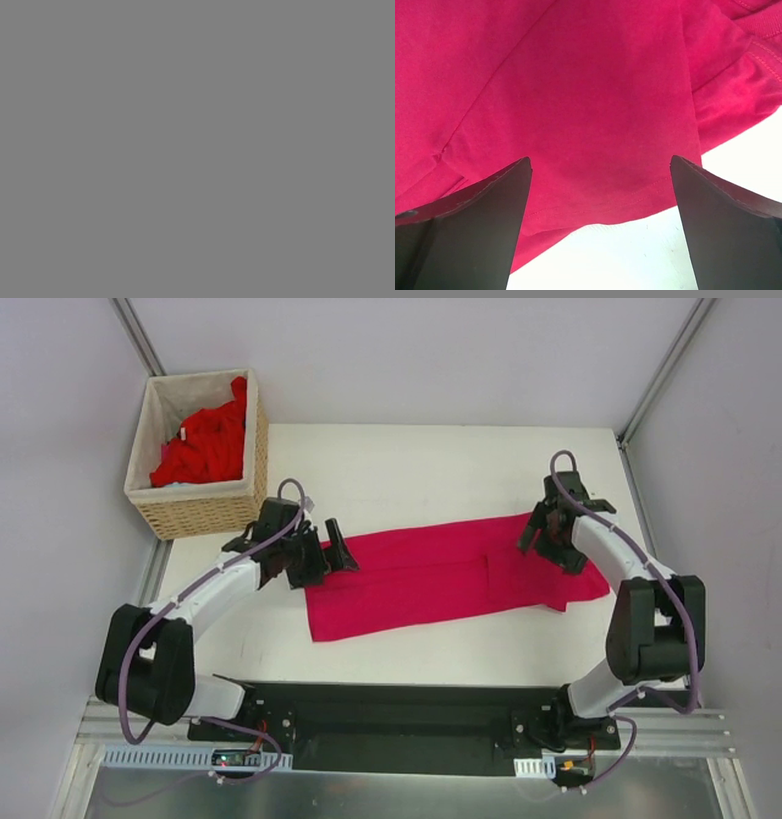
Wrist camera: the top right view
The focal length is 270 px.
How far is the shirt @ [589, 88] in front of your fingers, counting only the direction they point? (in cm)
about 6 centimeters

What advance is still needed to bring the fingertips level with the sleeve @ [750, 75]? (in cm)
about 5 centimeters

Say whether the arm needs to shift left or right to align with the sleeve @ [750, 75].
right

